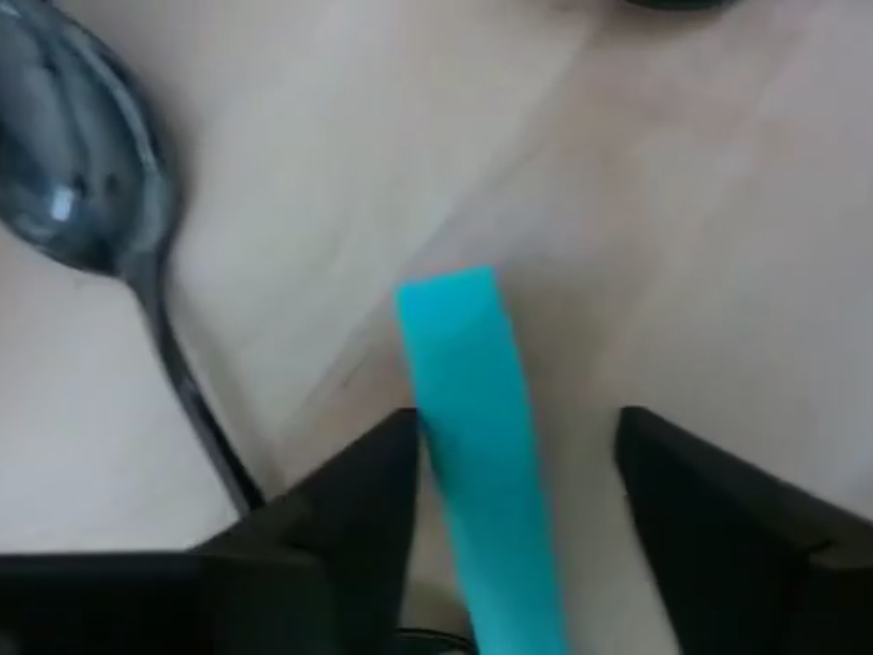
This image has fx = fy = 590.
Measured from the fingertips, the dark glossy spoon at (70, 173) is 8.8 centimeters away.
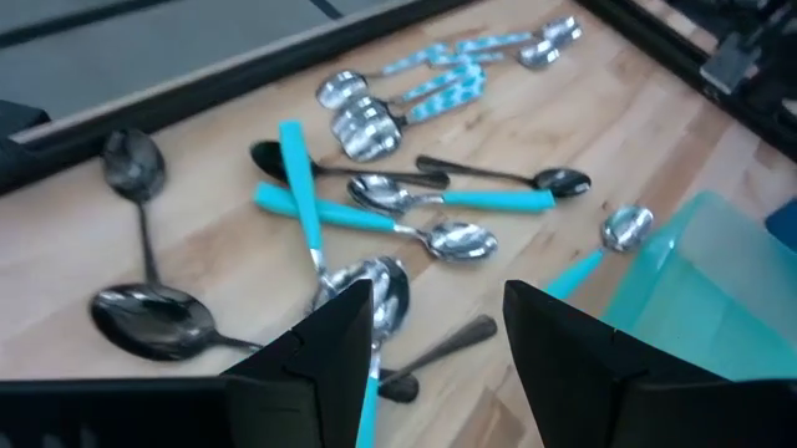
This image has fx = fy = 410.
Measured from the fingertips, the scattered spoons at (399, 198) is 22.8 centimeters away.
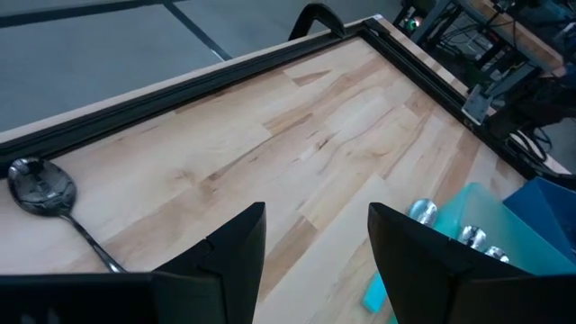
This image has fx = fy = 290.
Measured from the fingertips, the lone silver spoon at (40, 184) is 24.2 centimeters away.
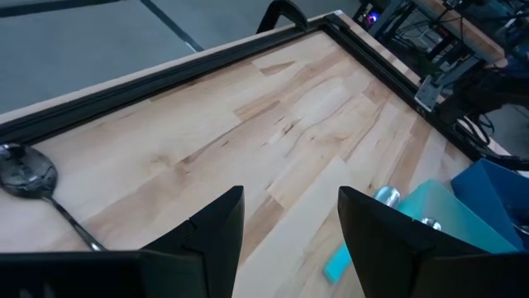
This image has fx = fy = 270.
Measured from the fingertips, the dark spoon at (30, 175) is 24.1 centimeters away.
